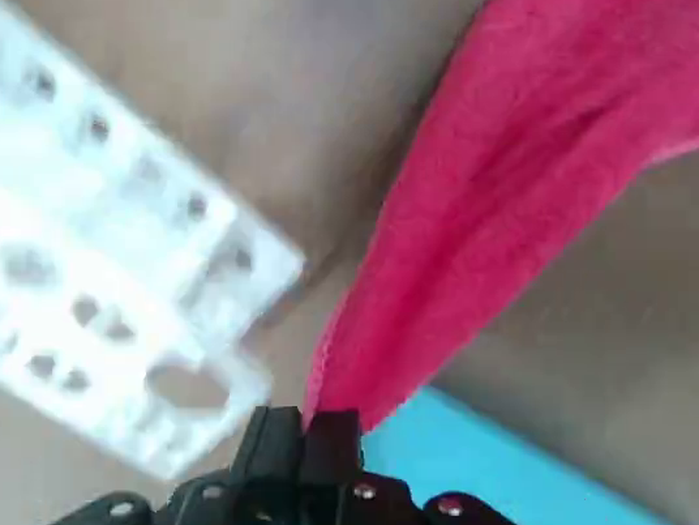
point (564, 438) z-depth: 0.308 m
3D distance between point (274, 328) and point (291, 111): 0.119 m
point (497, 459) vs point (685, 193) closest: point (685, 193)
